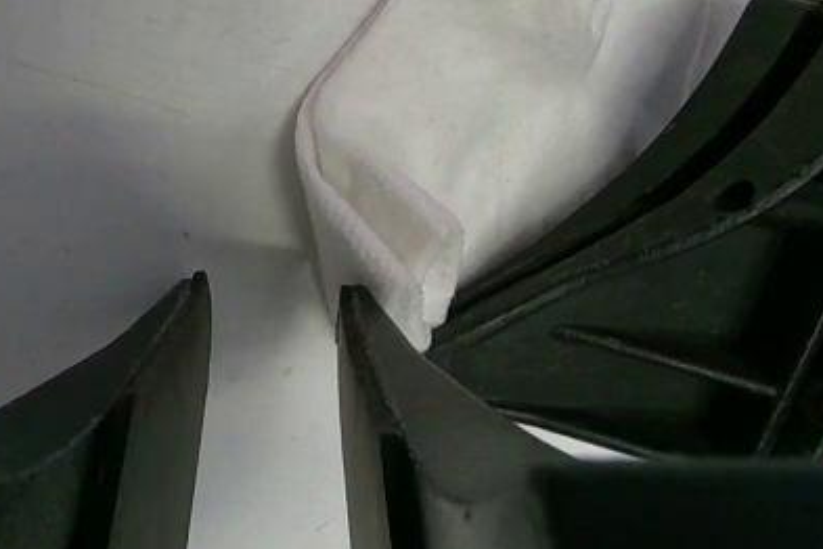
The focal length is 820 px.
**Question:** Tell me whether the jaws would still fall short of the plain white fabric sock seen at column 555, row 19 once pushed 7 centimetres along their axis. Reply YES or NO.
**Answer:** NO

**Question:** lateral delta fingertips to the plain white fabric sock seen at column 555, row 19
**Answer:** The left/right gap between the gripper fingers and the plain white fabric sock seen at column 555, row 19 measures 0.056 metres right.

